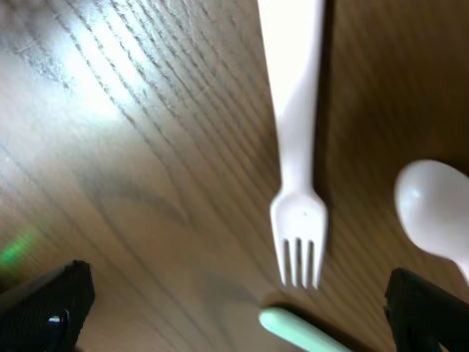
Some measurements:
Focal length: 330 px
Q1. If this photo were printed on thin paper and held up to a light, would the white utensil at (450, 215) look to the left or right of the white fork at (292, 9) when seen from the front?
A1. right

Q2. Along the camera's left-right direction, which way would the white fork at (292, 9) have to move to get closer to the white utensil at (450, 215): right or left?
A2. right

